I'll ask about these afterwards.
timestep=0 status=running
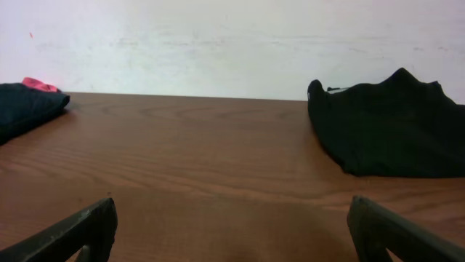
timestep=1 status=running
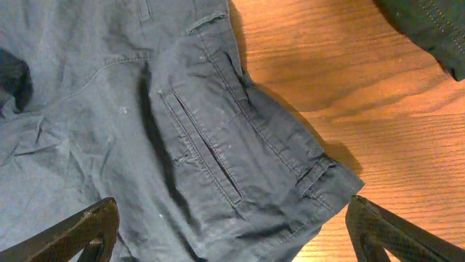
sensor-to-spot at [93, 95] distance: 19.5 centimeters
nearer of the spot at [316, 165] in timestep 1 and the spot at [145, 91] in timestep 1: The spot at [316, 165] in timestep 1
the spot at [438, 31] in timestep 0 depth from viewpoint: 47.2 centimeters
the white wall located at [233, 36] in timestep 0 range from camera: 55.1 centimeters
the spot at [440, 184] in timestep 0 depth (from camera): 33.5 centimeters
